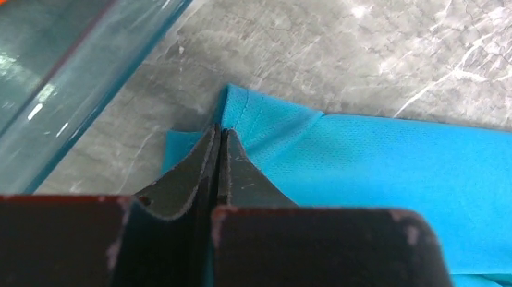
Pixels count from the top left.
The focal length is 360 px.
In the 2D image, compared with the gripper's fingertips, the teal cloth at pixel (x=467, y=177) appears lower.
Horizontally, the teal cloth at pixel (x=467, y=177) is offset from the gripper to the right.
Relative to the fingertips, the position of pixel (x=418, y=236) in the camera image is lower.
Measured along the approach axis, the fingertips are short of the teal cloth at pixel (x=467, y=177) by 0.03 m.
